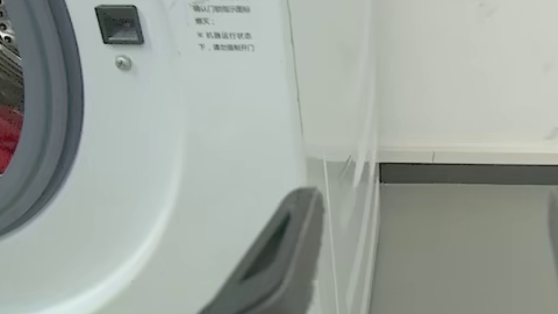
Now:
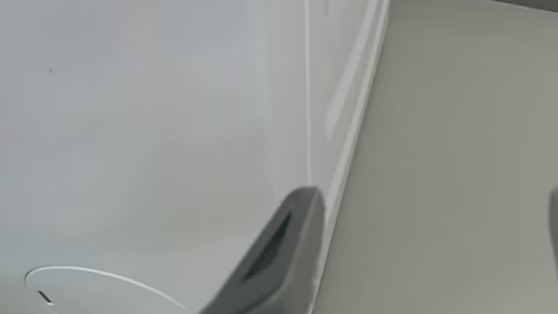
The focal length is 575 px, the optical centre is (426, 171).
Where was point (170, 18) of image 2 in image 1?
hidden
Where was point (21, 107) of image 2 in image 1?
[178, 313]
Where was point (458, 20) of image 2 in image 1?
[437, 204]
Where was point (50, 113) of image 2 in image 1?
out of view
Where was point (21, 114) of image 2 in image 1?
out of view
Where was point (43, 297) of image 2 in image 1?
out of view
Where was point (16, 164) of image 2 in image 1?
out of view
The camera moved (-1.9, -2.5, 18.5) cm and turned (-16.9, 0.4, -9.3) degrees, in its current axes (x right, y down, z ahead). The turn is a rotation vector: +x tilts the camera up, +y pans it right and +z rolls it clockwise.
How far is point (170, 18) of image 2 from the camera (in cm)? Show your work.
Same point in image 1: hidden, so can't triangulate
Depth by eye ~ 19.4 cm
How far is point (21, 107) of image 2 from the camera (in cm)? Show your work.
Same point in image 1: (178, 313)
Lens distortion: too large to triangulate
Depth by eye ~ 23.5 cm
